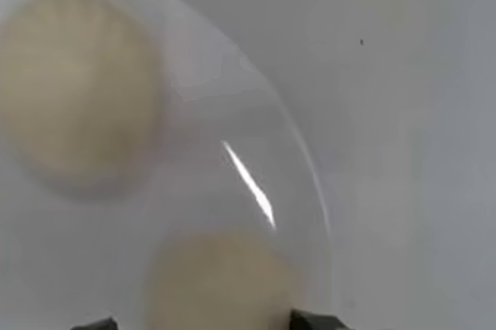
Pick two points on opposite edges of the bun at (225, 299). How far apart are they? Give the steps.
Real size ≈ 8.2 cm
Edge pixels: (145, 301), (292, 298)
Apparent size = √((292 − 145)² + (301 − 298)²) = 147 px
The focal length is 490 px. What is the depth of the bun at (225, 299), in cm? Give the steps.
Distance = focal length × real size / apparent size = 490 × 8.2 / 147 = 27.3 cm
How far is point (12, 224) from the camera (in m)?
0.230
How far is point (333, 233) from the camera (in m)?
0.282
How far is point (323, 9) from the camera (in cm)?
29.2
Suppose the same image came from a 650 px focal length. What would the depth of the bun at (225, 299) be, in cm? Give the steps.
Distance = focal length × real size / apparent size = 650 × 8.2 / 147 = 36.3 cm
